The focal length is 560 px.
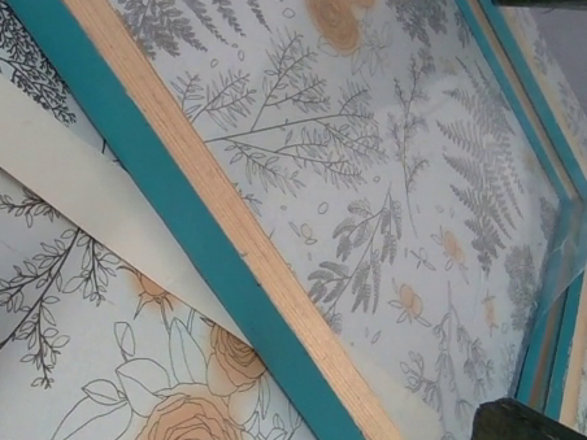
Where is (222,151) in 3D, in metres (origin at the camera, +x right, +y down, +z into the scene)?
(-0.026, -0.024, 0.199)

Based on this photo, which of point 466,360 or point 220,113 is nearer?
point 220,113

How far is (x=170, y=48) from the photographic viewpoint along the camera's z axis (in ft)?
0.633

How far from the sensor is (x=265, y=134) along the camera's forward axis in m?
0.219

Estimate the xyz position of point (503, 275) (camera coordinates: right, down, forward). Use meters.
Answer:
(0.117, 0.032, 0.344)

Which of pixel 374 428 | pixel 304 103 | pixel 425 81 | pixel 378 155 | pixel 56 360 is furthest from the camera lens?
pixel 425 81

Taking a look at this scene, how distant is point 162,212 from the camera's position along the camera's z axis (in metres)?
0.167

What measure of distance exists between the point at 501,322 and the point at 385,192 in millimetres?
112

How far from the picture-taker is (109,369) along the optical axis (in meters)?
0.144

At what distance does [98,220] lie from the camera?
152mm

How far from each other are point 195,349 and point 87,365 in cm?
3.6

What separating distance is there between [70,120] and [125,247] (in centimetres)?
4.0

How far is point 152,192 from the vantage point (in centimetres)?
16.5

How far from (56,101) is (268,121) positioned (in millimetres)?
90

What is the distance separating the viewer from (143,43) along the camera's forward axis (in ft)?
0.603

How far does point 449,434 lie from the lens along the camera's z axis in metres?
0.260

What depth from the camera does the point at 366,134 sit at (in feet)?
0.901

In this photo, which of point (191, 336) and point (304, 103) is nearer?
point (191, 336)

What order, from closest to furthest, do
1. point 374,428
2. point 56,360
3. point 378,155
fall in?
point 56,360, point 374,428, point 378,155

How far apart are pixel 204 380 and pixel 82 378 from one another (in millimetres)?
41

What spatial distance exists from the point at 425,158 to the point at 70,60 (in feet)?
0.683

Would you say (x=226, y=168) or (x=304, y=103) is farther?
(x=304, y=103)

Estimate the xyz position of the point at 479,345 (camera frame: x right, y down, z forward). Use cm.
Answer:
(9.2, 6.4, 30.2)
